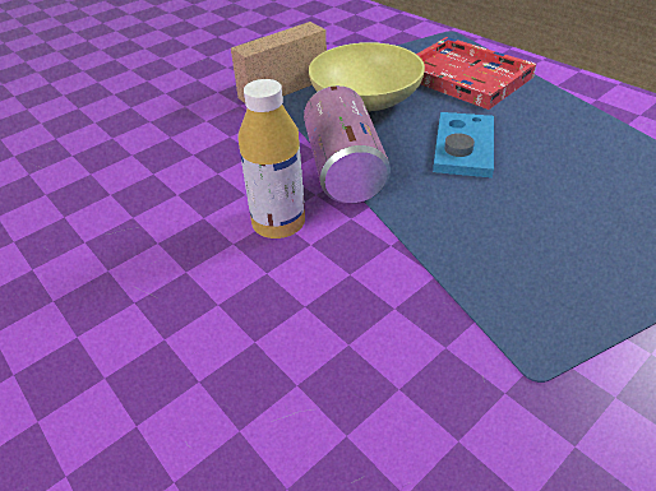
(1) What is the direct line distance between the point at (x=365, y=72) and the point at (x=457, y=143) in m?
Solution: 0.195 meters
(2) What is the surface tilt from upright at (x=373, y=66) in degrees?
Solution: 47 degrees
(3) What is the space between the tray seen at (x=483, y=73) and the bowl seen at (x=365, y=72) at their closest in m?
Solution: 0.015 meters
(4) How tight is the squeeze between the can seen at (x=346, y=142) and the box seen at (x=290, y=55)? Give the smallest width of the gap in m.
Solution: 0.102 meters
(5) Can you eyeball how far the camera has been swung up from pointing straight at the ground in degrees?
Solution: 46 degrees
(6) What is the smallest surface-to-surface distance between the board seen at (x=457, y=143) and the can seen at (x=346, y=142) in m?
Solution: 0.056 meters
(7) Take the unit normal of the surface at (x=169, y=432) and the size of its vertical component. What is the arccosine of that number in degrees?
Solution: 0 degrees
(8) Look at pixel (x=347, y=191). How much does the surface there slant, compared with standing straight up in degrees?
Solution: 0 degrees
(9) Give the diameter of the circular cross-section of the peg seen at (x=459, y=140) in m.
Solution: 0.029 meters
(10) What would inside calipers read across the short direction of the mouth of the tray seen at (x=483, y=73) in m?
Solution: 0.089 meters
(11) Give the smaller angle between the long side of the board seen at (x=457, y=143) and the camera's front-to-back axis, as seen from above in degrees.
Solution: 14 degrees
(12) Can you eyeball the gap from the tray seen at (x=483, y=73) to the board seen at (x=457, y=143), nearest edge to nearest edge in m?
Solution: 0.031 meters
